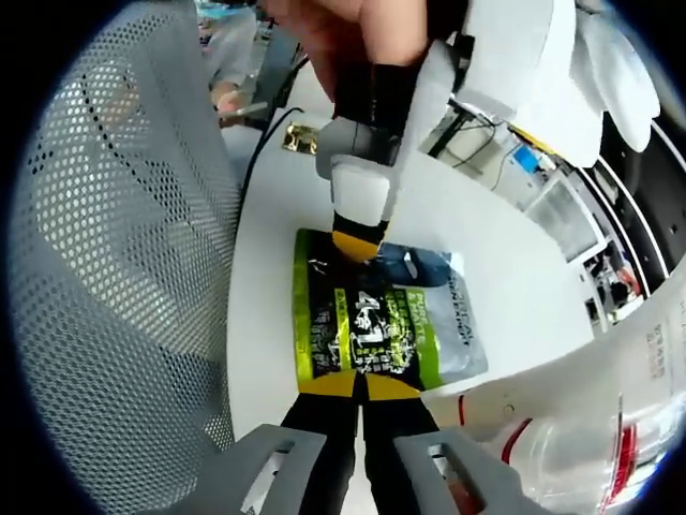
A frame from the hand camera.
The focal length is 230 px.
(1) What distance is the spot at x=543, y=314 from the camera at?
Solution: 28.4cm
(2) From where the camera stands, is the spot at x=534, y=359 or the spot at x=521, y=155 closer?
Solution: the spot at x=534, y=359
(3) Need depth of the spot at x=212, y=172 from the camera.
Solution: 11.8cm
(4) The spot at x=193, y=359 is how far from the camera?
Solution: 8.6cm
